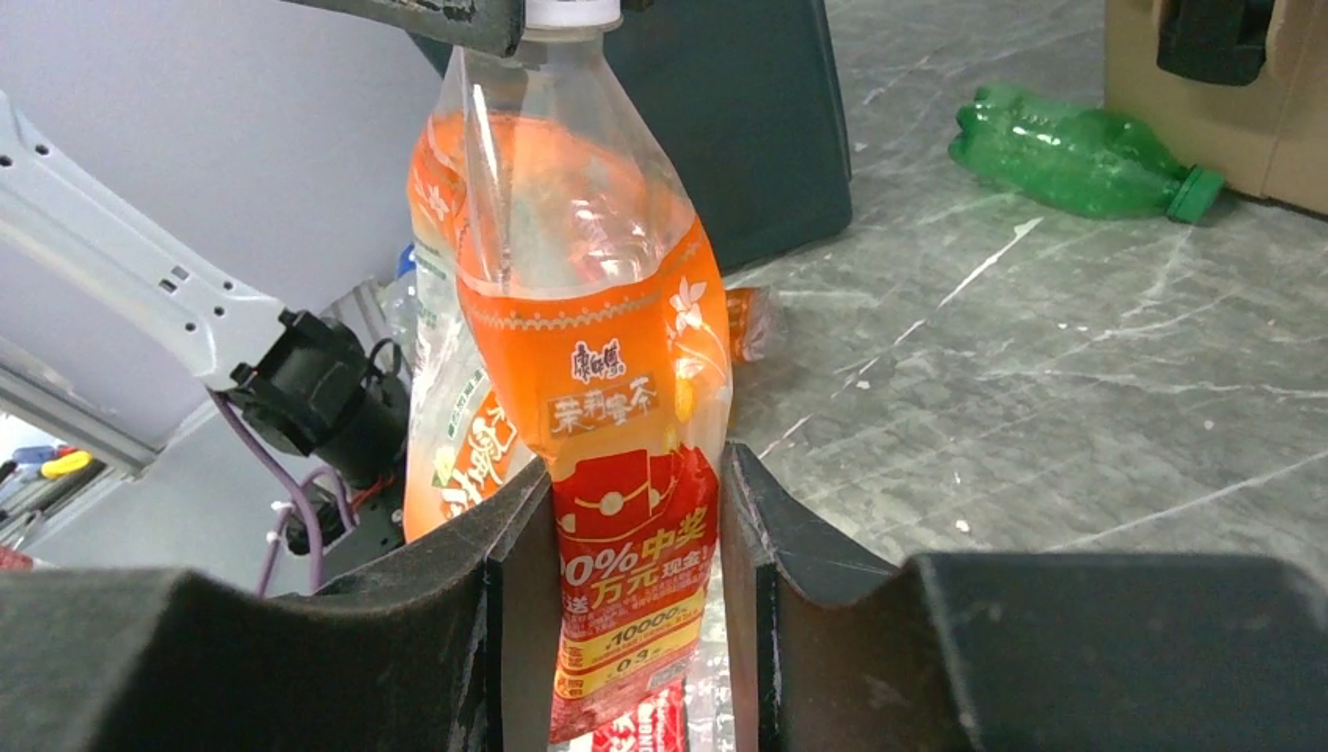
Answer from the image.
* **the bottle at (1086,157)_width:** 6.3 cm
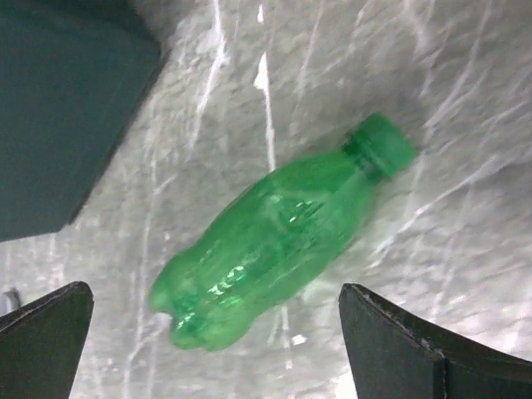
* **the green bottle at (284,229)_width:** 5.7 cm
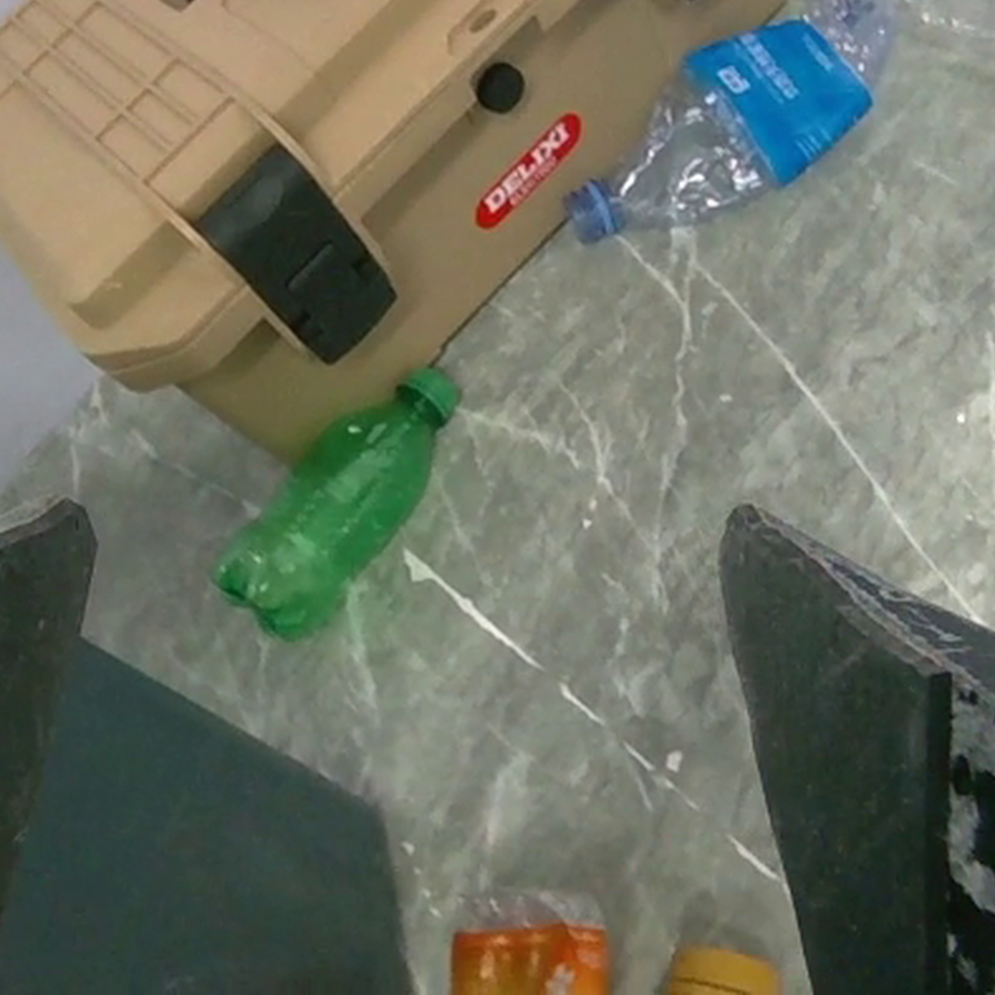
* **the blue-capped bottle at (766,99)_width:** 8.7 cm
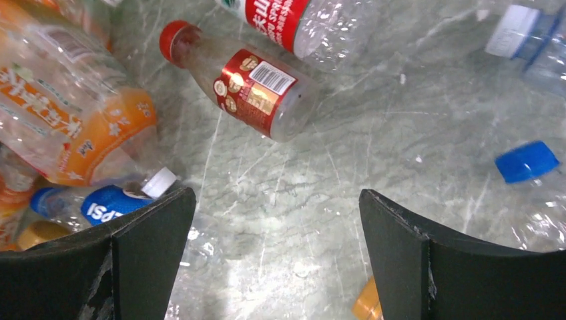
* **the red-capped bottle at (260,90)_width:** 5.4 cm
